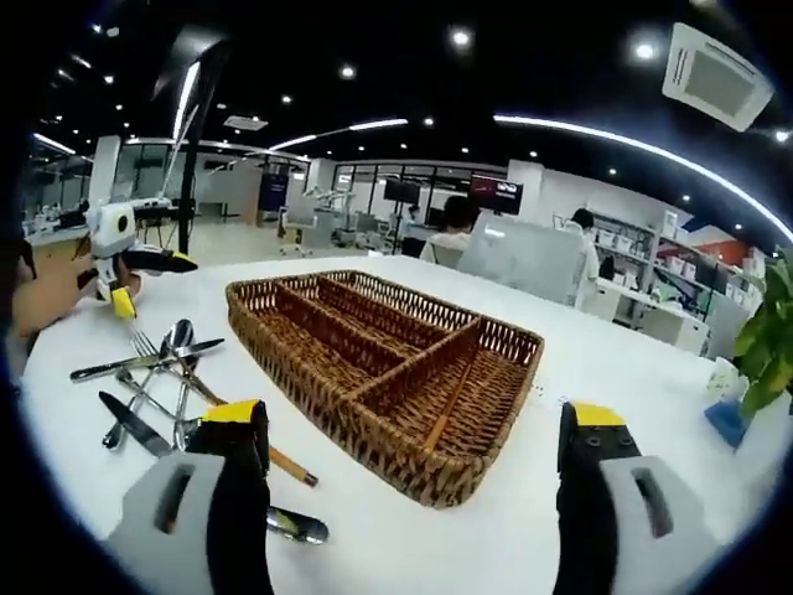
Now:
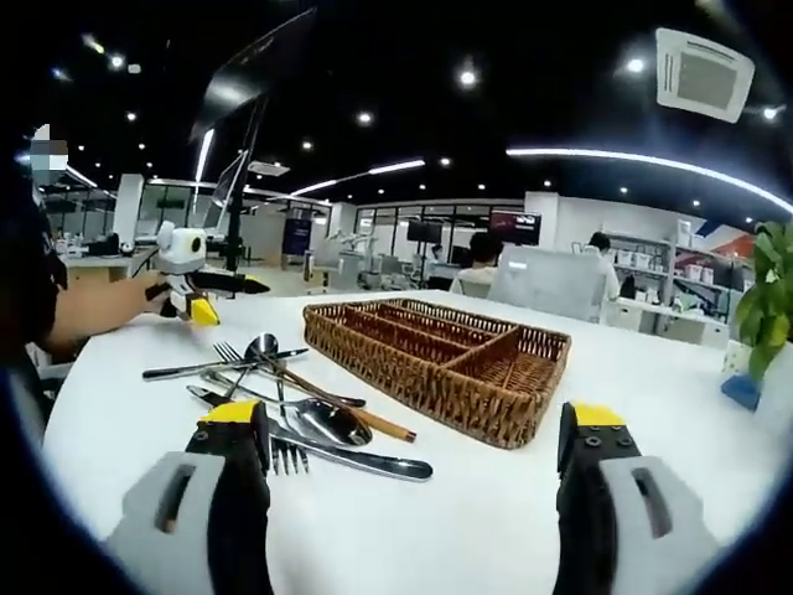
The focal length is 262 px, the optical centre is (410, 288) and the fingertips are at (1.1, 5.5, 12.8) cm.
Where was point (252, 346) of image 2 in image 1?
[167, 338]
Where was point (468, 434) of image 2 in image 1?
[388, 481]
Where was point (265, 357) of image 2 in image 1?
[175, 353]
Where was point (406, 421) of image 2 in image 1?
[308, 453]
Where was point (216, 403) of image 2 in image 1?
[119, 414]
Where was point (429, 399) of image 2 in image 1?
[340, 428]
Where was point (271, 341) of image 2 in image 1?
[184, 332]
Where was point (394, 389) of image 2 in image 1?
[303, 403]
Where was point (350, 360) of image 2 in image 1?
[262, 357]
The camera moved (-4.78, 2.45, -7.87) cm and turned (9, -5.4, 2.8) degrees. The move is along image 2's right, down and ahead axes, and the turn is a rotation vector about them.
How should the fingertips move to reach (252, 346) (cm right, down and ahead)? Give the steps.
Same point in image 1: (167, 338)
Lens distortion: too large to triangulate
Depth by eye ≈ 28.8 cm
Right of the camera ≈ -20.5 cm
Down from the camera ≈ 7.6 cm
Offset = (right, down, depth) − fingertips = (-20.5, 7.6, 28.8) − (1.1, 5.5, 12.8) = (-21.6, 2.1, 16.0) cm
Is that point where the fingertips would close? no
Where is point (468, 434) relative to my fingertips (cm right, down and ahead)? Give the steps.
Same point in image 1: (388, 481)
Lens distortion: too large to triangulate
Depth by eye ≈ 19.8 cm
Right of the camera ≈ 5.1 cm
Down from the camera ≈ 12.8 cm
Offset = (right, down, depth) − fingertips = (5.1, 12.8, 19.8) − (1.1, 5.5, 12.8) = (4.0, 7.3, 7.0) cm
Is that point where the fingertips would close? no
